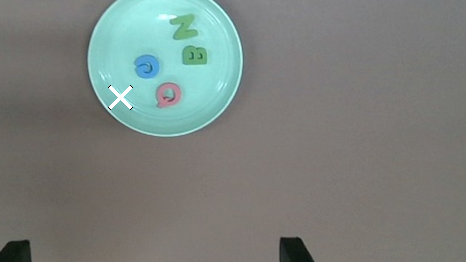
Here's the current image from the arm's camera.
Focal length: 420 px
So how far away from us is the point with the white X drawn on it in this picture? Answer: Roughly 56.5 cm from the viewpoint.
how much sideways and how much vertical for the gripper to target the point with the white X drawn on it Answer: That's 7.0 cm left and 0.7 cm up.
